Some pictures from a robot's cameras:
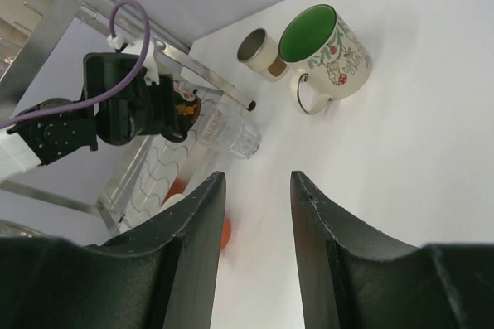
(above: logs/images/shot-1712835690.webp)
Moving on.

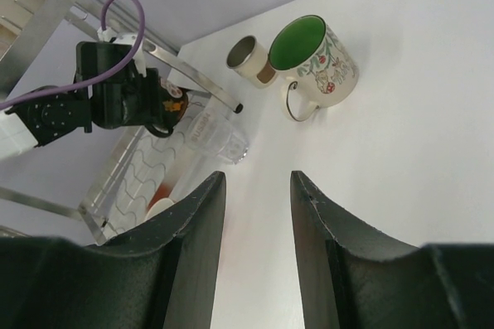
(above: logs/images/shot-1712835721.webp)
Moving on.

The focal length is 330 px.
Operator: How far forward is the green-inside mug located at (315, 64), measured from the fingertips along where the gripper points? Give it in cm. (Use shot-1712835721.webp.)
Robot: 28.4 centimeters.
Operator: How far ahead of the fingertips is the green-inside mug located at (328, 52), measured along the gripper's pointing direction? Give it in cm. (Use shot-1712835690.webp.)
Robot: 28.5 centimeters.
